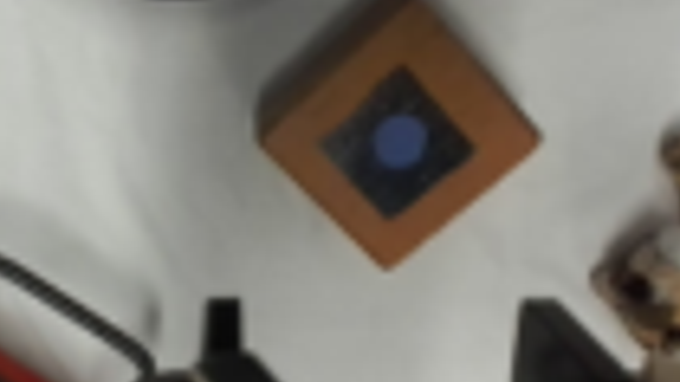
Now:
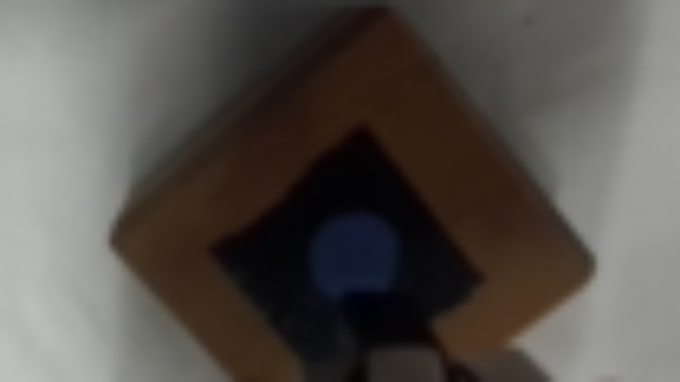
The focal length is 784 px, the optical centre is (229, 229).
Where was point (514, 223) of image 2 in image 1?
[492, 114]
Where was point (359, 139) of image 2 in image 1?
[400, 71]
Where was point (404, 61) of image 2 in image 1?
[424, 25]
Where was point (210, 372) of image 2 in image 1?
[314, 217]
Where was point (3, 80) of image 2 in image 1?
[176, 47]
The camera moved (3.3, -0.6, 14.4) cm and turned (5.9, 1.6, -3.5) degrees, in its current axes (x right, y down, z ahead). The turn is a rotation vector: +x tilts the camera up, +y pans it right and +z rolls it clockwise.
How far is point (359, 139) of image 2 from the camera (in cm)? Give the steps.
In image 1: (400, 71)
Lens distortion: small
With the camera's turn undone = (400, 71) rotated by (-5.9, -1.6, 3.5) degrees = (382, 164)
Parallax in y = 164 - 139 = 25 px
Pixels from centre = 164 - 229 = -65 px
Depth = (focal length × move down - pixels from centre × move ahead) / parallax = (784 × (-0.6) - (-65) × 14.4) / 25 = (-470.4 - (-936)) / 25 = 465.6 / 25 = 18.6 cm
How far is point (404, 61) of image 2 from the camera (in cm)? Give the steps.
In image 1: (424, 25)
Lens distortion: small
With the camera's turn undone = (424, 25) rotated by (-5.9, -1.6, 3.5) degrees = (407, 121)
Parallax in y = 121 - 61 = 60 px
Pixels from centre = 121 - 229 = -108 px
Depth = (focal length × move down - pixels from centre × move ahead) / parallax = (784 × (-0.6) - (-108) × 14.4) / 60 = (-470.4 - (-1555.2)) / 60 = 1084.8 / 60 = 18.1 cm
